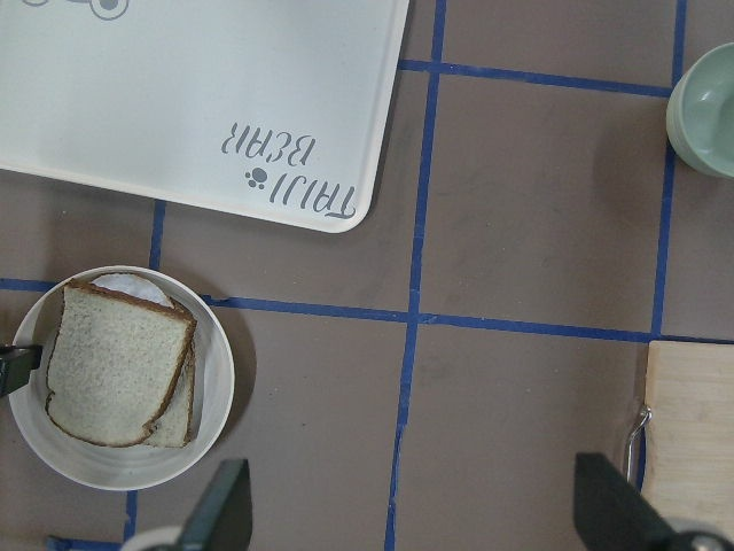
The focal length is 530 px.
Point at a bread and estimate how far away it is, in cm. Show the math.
Location: (120, 349)
Opposite edges: (52, 352), (175, 386)
Size in pixels = sqrt((175 - 52)^2 + (386 - 352)^2) = 128 px
Real size ≈ 10.8 cm
Distance from the camera = focal length * real size / size in pixels = 530 * 10.8 / 128 = 44.7 cm
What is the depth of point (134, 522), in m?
0.500
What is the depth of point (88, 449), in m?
0.493
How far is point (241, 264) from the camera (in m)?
0.499
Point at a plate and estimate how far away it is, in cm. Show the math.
Location: (135, 467)
Opposite edges: (121, 266), (121, 489)
Size in pixels = 489 - 266 = 223 px
Real size ≈ 20.0 cm
Distance from the camera = focal length * real size / size in pixels = 530 * 20.0 / 223 = 47.5 cm
